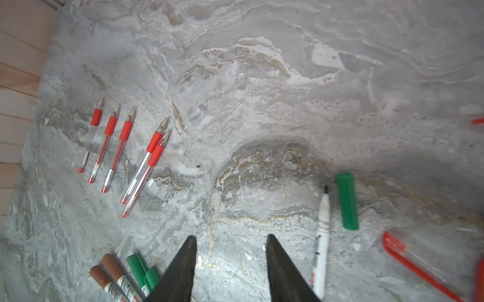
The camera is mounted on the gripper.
Looking down the gripper's axis, the fingertips are behind the white marker at (318,278) by 2.1 cm.
Measured along the approach axis, the fingertips are short of the red-gripped pen at (96,115) by 24.2 cm.
The off-center distance of the pink-ended pen at (111,124) from the gripper centerline is 21.0 cm to the left.
The lateral offset of the white marker at (318,278) from the gripper fingertips is 7.3 cm to the right.
In this image, the red-gripped pen at (96,115) sits on the gripper's left.
On the wrist cam picture, the white marker at (318,278) is away from where the fingers aim, vertically, by 7.0 cm down.
